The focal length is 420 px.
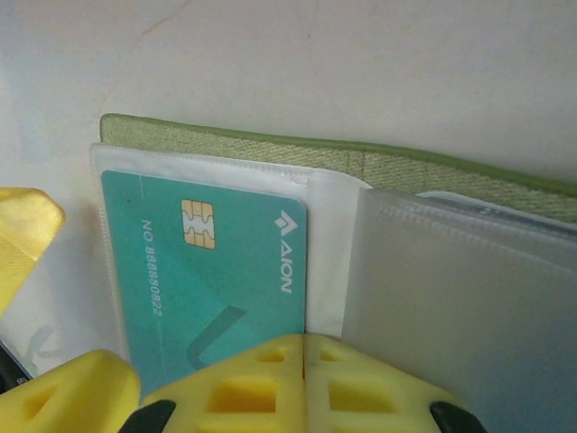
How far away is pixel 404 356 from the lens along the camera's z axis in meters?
0.085

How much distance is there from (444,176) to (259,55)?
0.155 ft

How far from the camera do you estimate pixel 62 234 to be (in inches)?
7.72

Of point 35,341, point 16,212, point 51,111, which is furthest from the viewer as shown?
point 35,341

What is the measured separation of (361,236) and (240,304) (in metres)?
0.034

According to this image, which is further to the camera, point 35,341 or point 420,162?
point 35,341

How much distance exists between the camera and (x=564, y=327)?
65mm

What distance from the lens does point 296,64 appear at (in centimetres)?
8.4

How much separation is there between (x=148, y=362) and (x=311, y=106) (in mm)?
87

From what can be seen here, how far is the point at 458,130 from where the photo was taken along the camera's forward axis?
68mm

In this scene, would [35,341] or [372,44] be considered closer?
[372,44]

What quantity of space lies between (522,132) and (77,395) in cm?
8.9

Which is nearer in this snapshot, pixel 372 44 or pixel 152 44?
pixel 372 44

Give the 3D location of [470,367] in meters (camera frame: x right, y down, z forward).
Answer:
(0.034, 0.028, 0.077)

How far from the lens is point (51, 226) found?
5.92 inches

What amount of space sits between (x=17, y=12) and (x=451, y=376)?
19.2cm

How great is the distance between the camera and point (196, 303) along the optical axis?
103 mm

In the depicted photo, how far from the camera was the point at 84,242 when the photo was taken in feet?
0.598

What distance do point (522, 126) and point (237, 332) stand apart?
7.4 centimetres

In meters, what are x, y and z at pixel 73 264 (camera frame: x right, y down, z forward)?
(-0.102, 0.022, 0.198)

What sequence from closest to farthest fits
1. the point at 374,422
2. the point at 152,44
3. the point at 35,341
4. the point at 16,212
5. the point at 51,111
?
the point at 374,422 → the point at 152,44 → the point at 16,212 → the point at 51,111 → the point at 35,341

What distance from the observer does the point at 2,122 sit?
0.204 metres

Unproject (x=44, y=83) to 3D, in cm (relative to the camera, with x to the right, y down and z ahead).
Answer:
(-9.5, -5.2, 16.2)
